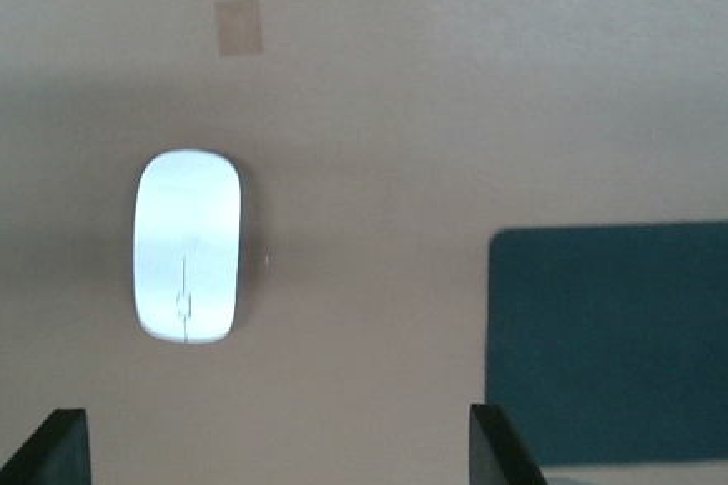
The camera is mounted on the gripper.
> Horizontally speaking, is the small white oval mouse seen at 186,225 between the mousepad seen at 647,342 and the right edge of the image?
no
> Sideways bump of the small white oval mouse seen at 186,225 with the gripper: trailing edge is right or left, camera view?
right
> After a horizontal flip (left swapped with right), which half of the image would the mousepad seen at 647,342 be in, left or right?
left
